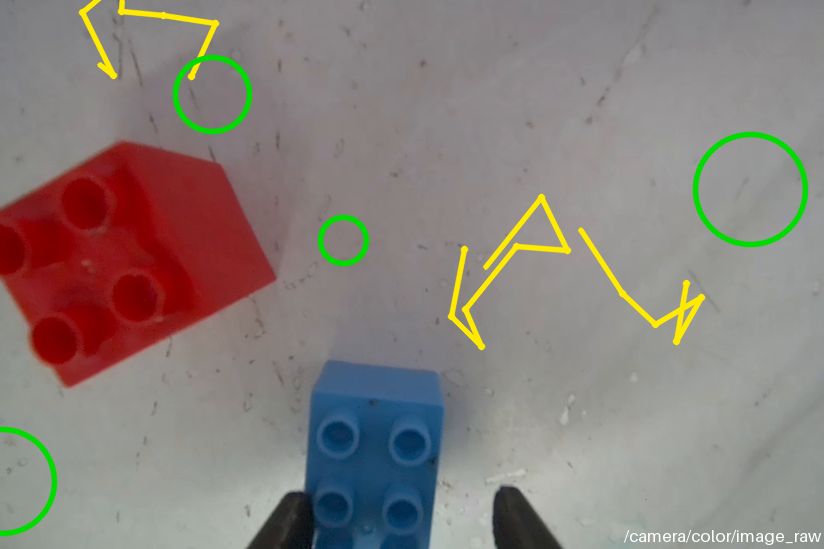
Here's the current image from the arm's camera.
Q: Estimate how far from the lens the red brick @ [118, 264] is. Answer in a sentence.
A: Along the camera's viewing axis, the red brick @ [118, 264] is 2.9 inches out.
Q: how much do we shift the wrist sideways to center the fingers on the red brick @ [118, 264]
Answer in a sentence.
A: Measured left/right from the fingertips, the red brick @ [118, 264] sits 2.0 inches to the left.
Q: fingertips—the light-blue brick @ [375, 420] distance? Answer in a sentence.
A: Right now, the light-blue brick @ [375, 420] is 0.8 inches from the gripper tips.
